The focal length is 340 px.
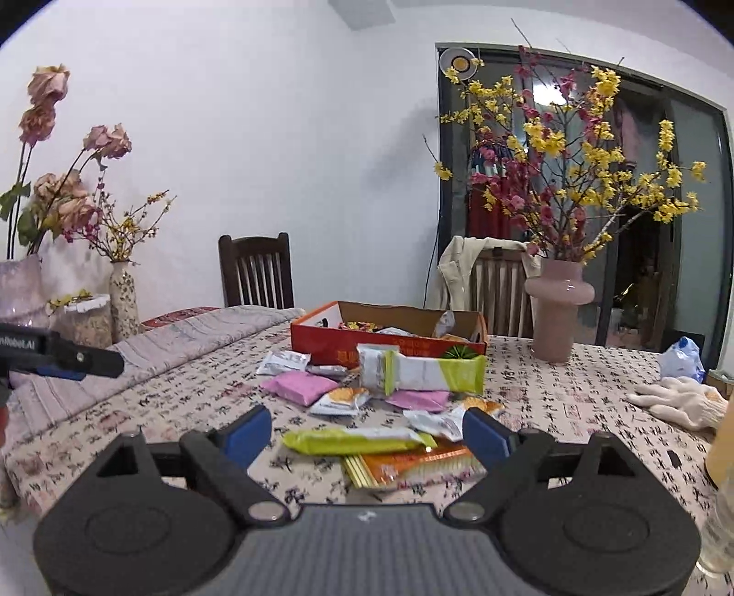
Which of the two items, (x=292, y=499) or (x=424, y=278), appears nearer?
(x=292, y=499)

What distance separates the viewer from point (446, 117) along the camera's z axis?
2.020ft

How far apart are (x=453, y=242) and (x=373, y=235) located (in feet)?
2.61

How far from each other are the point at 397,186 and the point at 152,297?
1.60 m

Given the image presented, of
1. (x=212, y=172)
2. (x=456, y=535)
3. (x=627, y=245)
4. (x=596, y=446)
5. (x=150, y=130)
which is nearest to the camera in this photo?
(x=456, y=535)

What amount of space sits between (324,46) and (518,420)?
7.031 feet

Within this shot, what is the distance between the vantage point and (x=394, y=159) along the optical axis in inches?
76.12

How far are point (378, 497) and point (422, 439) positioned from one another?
0.258 ft

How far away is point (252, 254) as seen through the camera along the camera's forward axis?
4.045 ft

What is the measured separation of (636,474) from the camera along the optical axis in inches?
2.36

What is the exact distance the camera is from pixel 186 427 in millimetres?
365

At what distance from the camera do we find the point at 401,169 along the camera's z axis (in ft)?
6.38

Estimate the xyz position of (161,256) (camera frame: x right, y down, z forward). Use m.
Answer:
(-0.606, -0.218, 0.850)

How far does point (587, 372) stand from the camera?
0.55 metres

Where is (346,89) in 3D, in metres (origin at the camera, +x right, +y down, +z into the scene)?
(-0.149, -1.586, 1.831)

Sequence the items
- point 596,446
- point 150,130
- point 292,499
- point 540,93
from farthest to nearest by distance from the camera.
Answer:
point 540,93 → point 150,130 → point 292,499 → point 596,446

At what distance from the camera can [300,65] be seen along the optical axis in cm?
132.3

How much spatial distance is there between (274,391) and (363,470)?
217mm

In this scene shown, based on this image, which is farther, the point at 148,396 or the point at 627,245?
the point at 627,245

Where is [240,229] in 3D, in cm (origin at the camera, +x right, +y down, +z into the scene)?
(-48.3, -38.0, 118.4)

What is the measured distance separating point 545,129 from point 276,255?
1.23 metres

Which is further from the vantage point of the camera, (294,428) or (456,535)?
(294,428)

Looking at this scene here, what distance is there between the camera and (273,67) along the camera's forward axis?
1.14 m
